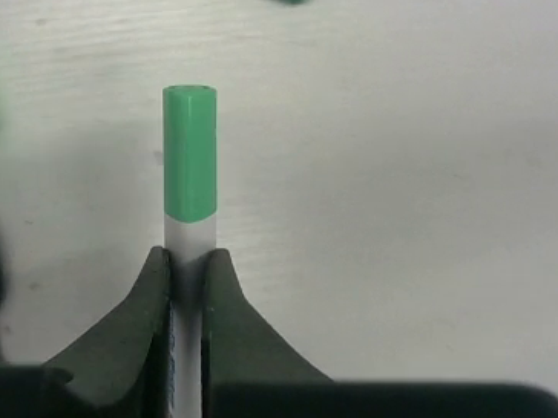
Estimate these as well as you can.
As for the thin white pen at pixel (189, 172) and the spot at (549, 78), the farther away is the spot at (549, 78).
Comparing the spot at (292, 359) with the spot at (296, 265), the nearer to the camera is the spot at (292, 359).
The distance from the camera to the spot at (557, 196) comes out to 24.5 centimetres.
The segment joining the spot at (557, 196) and the thin white pen at pixel (189, 172) has a length of 17.2 centimetres.
